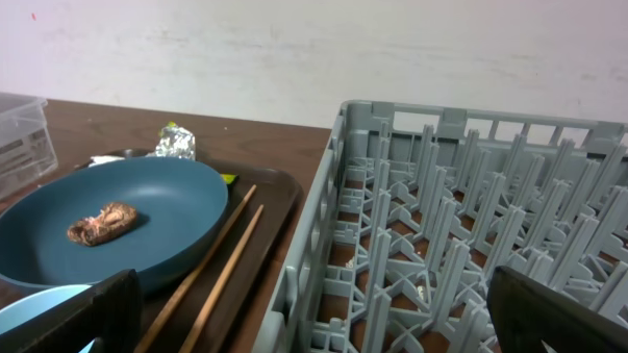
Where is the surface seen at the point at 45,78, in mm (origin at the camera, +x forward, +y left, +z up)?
(705, 564, 205)

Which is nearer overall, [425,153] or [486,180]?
[486,180]

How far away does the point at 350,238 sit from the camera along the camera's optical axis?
347 millimetres

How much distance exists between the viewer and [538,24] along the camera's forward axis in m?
0.480

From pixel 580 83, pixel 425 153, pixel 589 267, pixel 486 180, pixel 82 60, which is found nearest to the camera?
pixel 589 267

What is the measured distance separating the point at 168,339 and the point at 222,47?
0.491 m

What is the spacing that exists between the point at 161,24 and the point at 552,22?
24.66 inches

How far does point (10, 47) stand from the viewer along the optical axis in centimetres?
68.5

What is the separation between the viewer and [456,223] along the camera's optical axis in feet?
1.187

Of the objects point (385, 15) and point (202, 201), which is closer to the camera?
point (202, 201)

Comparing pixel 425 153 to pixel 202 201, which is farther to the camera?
pixel 425 153

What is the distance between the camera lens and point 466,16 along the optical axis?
493mm

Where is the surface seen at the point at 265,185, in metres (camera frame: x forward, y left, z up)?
(0.447, 0.064, -0.012)

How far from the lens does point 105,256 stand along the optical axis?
326mm

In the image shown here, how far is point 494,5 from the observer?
0.480 m

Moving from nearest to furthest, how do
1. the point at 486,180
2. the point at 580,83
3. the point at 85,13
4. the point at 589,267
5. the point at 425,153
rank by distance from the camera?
the point at 589,267 < the point at 486,180 < the point at 425,153 < the point at 580,83 < the point at 85,13

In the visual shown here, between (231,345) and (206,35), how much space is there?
0.518 metres

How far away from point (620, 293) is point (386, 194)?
164 millimetres

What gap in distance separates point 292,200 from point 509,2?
0.419 m

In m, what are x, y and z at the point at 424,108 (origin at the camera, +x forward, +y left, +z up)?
(0.451, -0.148, 0.091)

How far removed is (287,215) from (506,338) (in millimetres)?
315

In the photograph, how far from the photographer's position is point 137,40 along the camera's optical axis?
2.036ft

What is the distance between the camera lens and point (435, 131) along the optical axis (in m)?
0.467
